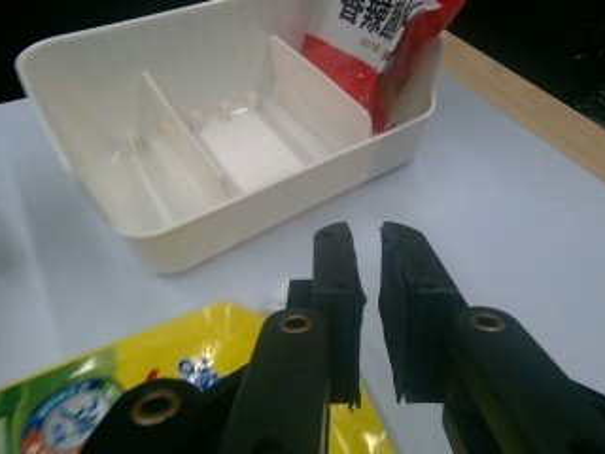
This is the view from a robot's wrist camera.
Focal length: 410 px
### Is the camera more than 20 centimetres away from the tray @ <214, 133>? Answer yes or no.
yes

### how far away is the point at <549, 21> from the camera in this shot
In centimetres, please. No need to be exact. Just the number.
126

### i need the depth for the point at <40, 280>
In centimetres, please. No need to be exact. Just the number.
25

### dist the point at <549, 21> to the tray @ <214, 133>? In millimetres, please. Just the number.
1400

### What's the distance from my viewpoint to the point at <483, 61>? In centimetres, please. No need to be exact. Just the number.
45

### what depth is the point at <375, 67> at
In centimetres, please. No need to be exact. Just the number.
27

